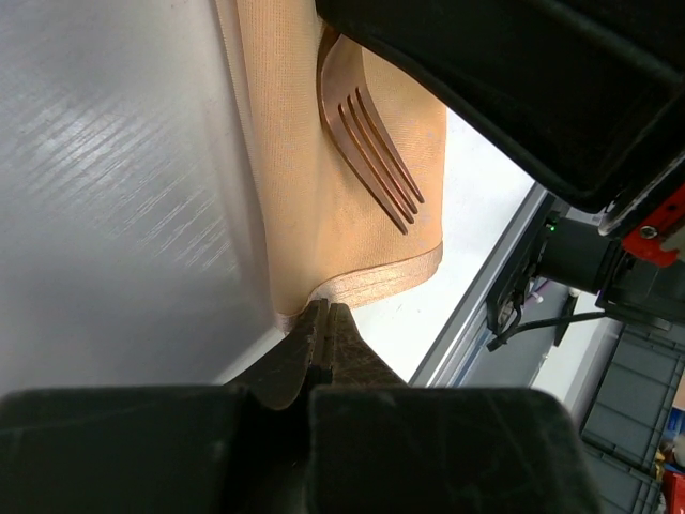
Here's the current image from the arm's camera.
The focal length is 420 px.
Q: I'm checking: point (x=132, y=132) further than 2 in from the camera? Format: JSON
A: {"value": true}
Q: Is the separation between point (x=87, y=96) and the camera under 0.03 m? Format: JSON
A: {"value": false}
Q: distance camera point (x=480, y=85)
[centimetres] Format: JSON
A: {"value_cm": 8.0}
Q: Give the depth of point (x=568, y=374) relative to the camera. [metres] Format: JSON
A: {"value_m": 2.173}
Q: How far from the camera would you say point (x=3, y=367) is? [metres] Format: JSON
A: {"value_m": 0.084}
